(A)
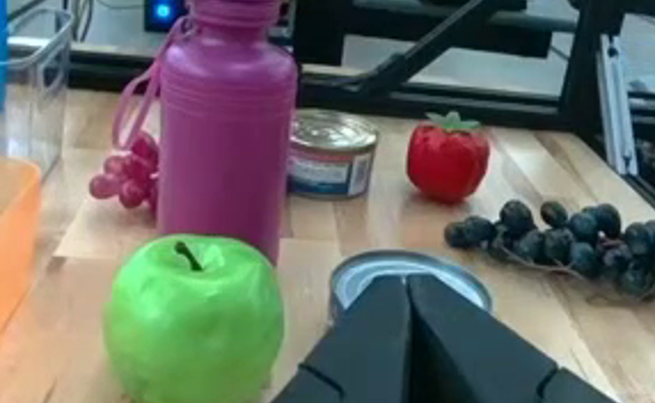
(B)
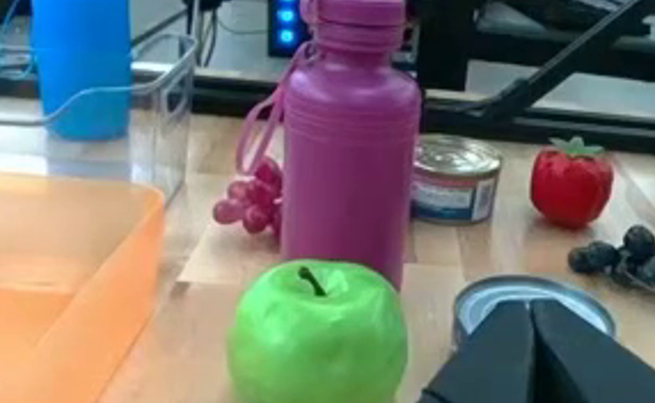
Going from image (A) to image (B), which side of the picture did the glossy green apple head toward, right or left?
right
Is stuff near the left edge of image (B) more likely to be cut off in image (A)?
yes
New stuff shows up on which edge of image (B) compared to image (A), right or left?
left
